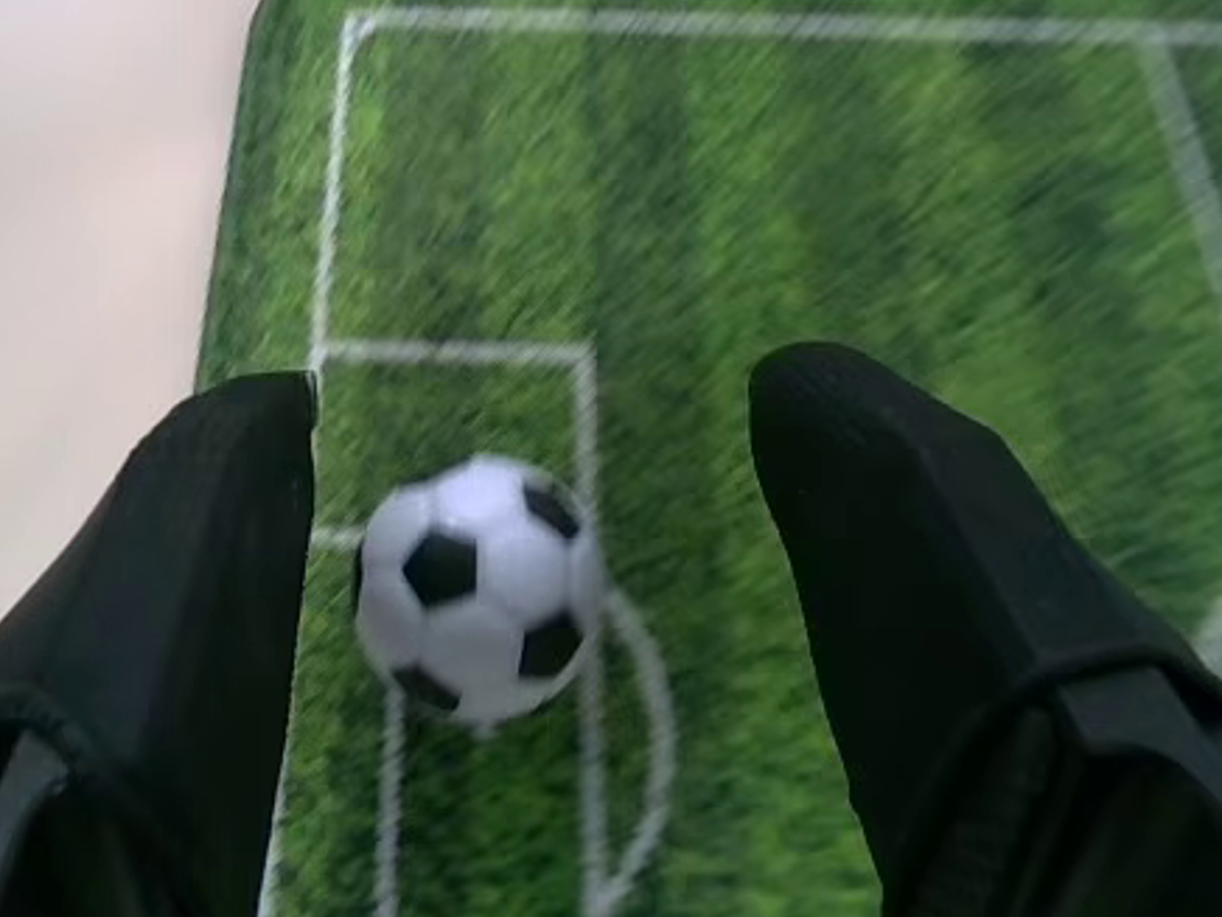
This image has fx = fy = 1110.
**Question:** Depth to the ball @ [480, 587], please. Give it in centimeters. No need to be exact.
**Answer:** About 10 cm.

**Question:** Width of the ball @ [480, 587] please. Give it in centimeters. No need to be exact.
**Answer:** 2 cm or so.

